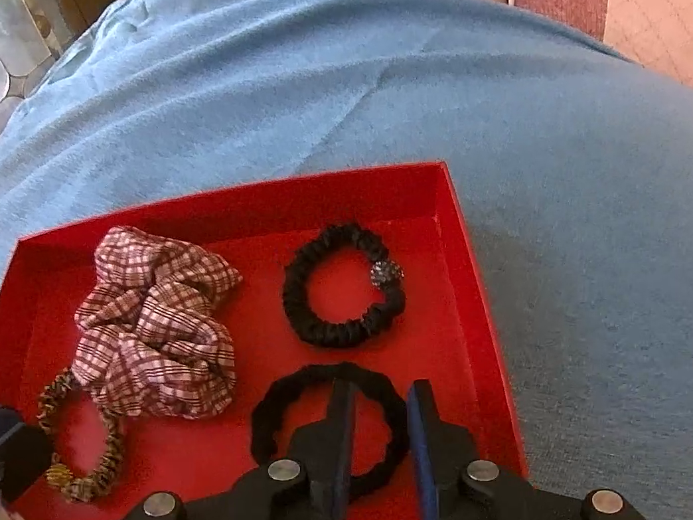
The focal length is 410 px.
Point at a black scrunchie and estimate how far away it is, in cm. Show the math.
Location: (330, 335)
Edges: (289, 322), (388, 257)
Apparent span = √((388 - 289)² + (322 - 257)²) = 118 px
Real span ≈ 4.9 cm
Depth = focal length · real span / apparent span = 410 · 4.9 / 118 = 17.0 cm
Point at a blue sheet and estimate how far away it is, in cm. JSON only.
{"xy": [692, 287], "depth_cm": 16.7}
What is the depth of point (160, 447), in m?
0.143
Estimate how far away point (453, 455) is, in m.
0.086
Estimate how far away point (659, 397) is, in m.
0.142
